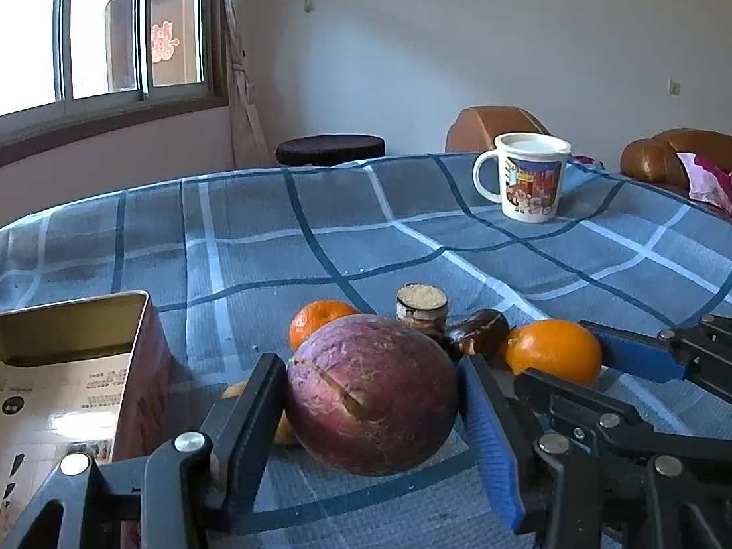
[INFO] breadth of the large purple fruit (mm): 45
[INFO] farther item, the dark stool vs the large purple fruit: dark stool
